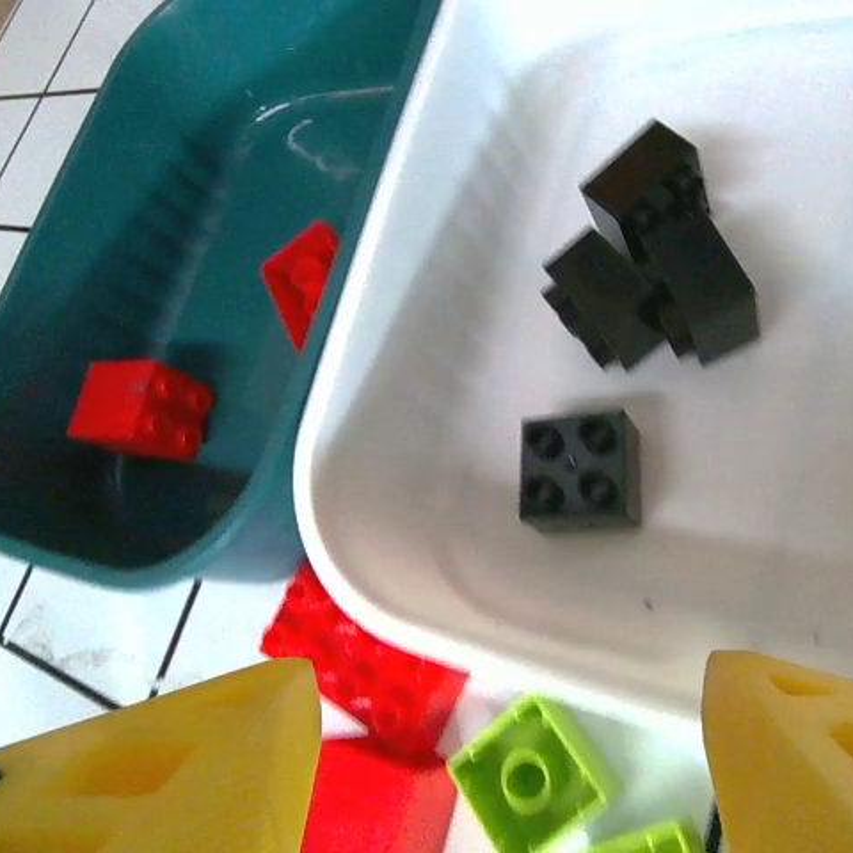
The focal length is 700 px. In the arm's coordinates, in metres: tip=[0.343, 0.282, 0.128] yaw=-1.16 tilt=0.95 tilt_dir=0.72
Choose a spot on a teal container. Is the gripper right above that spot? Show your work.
Teal container: at (157, 198)
Going straight down, the gripper lands at: (607, 709)
Error right in the picture ≈ -0.197 m
Error up in the picture ≈ 0.222 m
Picture right, in the arm's axes = (cos(yaw), sin(yaw)) = (cos(-1.16), sin(-1.16)) = (0.399, -0.917)
Picture up, in the arm's axes = (-sin(yaw), cos(yaw)) = (0.917, 0.399)
Move = error right · picture right + error up · picture up = -0.197 · (0.399, -0.917) + 0.222 · (0.917, 0.399) = (0.125, 0.269) m
Target = tip + move = (0.343, 0.282) + (0.125, 0.269) = (0.468, 0.551) m
Length of the move = √(0.125² + 0.269²) = 0.297 m
Lined up (within 0.02 m)? 0.297 ≥ 0.02, so no
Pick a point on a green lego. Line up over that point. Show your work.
Green lego: at (532, 773)
Going straight down, the gripper lands at: (607, 709)
Error right in the picture ≈ -0.034 m
Error up in the picture ≈ -0.013 m
Picture right, in the arm's axes = (cos(yaw), sin(yaw)) = (cos(-1.16), sin(-1.16)) = (0.399, -0.917)
Picture up, in the arm's axes = (-sin(yaw), cos(yaw)) = (0.917, 0.399)
Move = error right · picture right + error up · picture up = -0.034 · (0.399, -0.917) + (-0.013) · (0.917, 0.399) = (-0.025, 0.026) m
Target = tip + move = (0.343, 0.282) + (-0.025, 0.026) = (0.318, 0.308) m
Length of the move = √((-0.025)² + 0.026²) = 0.036 m
Lined up to begin with (within 0.02 m)? 0.036 ≥ 0.02, so no
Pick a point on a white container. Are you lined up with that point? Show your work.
White container: at (848, 178)
Going straight down, the gripper lands at: (607, 709)
Error right in the picture ≈ 0.074 m
Error up in the picture ≈ 0.153 m
Picture right, in the arm's axes = (cos(yaw), sin(yaw)) = (cos(-1.16), sin(-1.16)) = (0.399, -0.917)
Picture up, in the arm's axes = (-sin(yaw), cos(yaw)) = (0.917, 0.399)
Move = error right · picture right + error up · picture up = 0.074 · (0.399, -0.917) + 0.153 · (0.917, 0.399) = (0.170, -0.007) m
Target = tip + move = (0.343, 0.282) + (0.170, -0.007) = (0.513, 0.275) m
Length of the move = √(0.170² + (-0.007)²) = 0.170 m
Lined up (within 0.02 m)? 0.170 ≥ 0.02, so no
